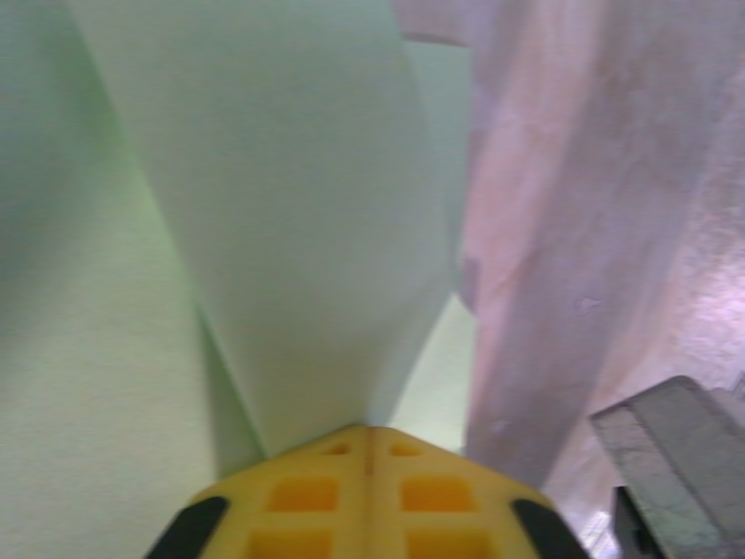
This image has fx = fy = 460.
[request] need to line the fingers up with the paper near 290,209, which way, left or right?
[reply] left
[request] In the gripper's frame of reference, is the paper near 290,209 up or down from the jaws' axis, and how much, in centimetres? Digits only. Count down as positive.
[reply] -5.2
